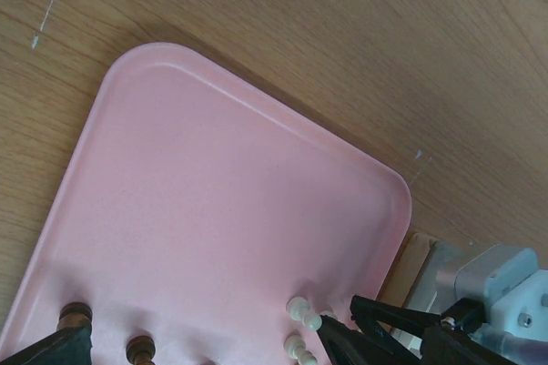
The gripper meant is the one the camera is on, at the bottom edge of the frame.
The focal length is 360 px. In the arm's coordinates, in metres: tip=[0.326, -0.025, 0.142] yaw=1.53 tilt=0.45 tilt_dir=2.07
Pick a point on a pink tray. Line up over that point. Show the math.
Pink tray: pixel (208, 207)
Where the gripper would land: (172, 237)
Offset right in the picture ~ 0.022 m
Offset up in the picture ~ 0.017 m
Picture right, in the arm's axes = (cos(yaw), sin(yaw)) = (cos(1.53), sin(1.53)) = (0.041, 0.999)
Picture up, in the arm's axes = (-sin(yaw), cos(yaw)) = (-0.999, 0.041)
Move = offset right * picture right + offset up * picture up = 0.022 * (0.041, 0.999) + 0.017 * (-0.999, 0.041) = (-0.016, 0.023) m
Goal = tip + move = (0.326, -0.025) + (-0.016, 0.023) = (0.310, -0.002) m
Length of the move = sqrt((-0.016)**2 + 0.023**2) = 0.028 m
Lined up before the move (within 0.02 m)? 0.028 >= 0.02, so no
